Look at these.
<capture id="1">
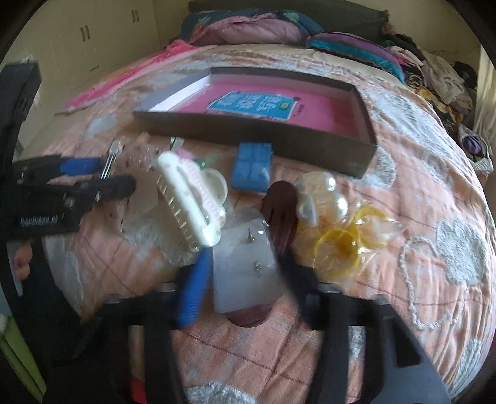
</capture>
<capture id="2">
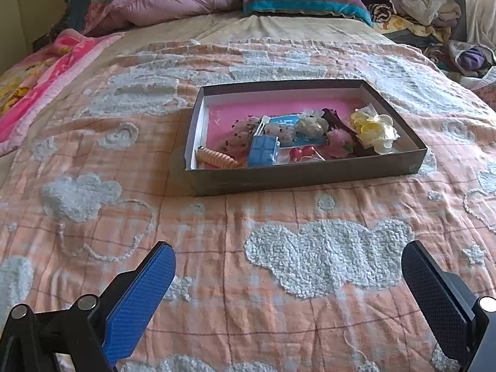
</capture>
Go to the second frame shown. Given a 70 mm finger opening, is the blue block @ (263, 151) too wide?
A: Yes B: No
B: No
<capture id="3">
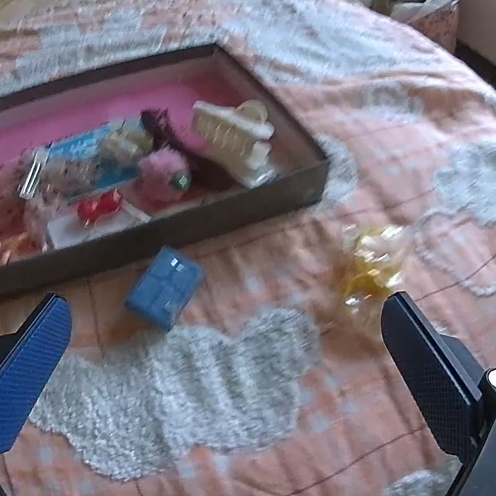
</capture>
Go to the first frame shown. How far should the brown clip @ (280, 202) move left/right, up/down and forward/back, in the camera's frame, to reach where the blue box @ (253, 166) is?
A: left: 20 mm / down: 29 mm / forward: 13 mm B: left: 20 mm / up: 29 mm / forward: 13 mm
B: left: 20 mm / up: 29 mm / forward: 13 mm
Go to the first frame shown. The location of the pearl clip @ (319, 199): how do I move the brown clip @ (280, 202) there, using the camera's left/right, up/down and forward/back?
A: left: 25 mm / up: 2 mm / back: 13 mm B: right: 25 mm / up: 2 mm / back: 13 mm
B: right: 25 mm / up: 2 mm / back: 13 mm
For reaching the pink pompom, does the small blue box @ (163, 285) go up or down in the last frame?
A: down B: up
B: up
